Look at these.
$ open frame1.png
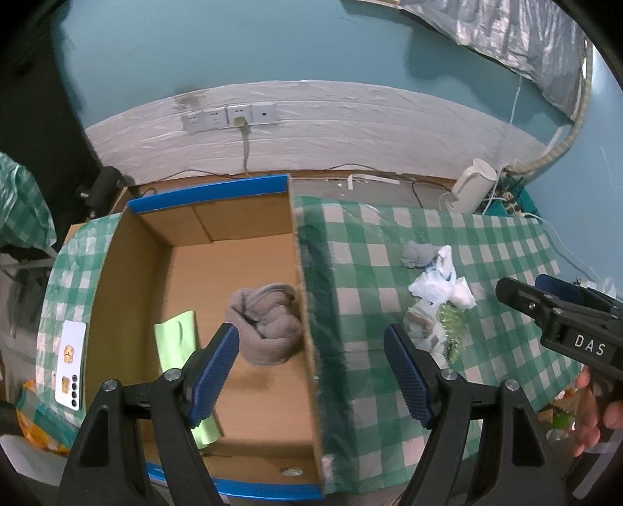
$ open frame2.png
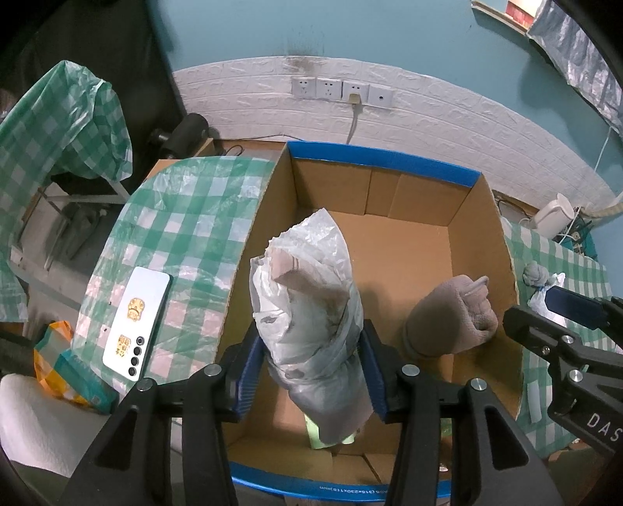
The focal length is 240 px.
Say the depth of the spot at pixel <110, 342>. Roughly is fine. 233 millimetres.
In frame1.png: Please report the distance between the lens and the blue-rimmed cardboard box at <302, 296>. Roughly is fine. 184 millimetres.
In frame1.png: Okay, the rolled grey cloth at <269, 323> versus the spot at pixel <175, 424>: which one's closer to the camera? The spot at pixel <175, 424>.
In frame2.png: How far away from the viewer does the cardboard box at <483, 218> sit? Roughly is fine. 203 millimetres.
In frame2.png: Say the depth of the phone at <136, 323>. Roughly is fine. 254 millimetres.
